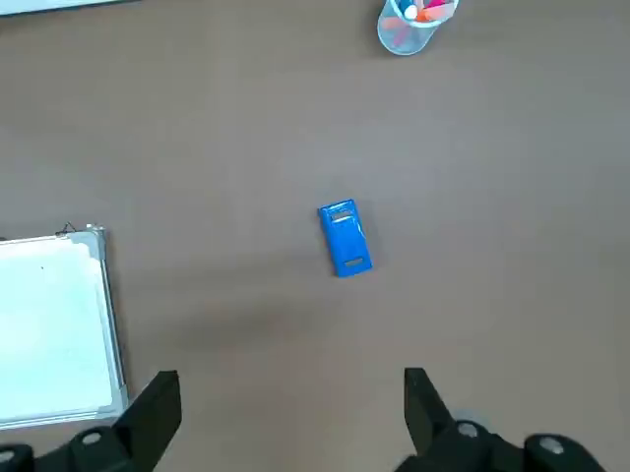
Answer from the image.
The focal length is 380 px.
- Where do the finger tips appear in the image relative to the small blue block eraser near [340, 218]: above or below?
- Below.
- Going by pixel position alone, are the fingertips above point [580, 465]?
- Yes.
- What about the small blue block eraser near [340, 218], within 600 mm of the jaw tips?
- Yes.
